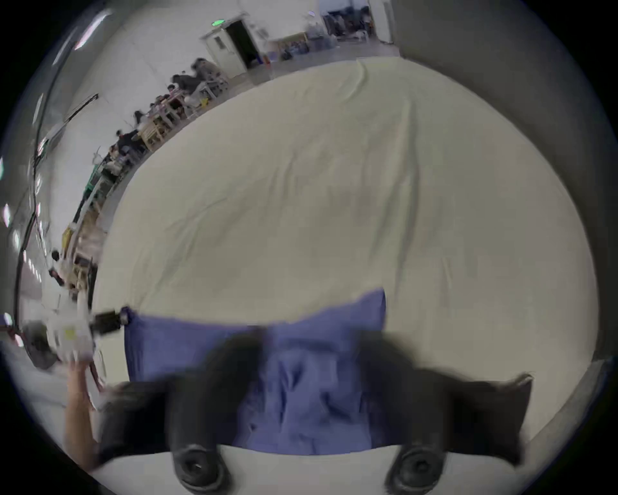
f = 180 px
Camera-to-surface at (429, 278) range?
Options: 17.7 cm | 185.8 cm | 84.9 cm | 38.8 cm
17.7 cm
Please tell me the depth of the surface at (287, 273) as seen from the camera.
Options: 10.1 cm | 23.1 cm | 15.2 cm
23.1 cm
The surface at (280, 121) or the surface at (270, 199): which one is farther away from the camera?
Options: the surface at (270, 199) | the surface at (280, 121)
the surface at (280, 121)
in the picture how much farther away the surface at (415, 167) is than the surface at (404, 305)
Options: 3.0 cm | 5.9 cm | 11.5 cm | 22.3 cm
5.9 cm
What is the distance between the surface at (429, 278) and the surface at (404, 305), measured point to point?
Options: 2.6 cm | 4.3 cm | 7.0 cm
4.3 cm
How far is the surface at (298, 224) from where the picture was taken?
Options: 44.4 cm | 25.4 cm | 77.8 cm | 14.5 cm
25.4 cm
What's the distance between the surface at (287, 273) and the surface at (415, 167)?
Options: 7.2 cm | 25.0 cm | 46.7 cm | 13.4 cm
25.0 cm
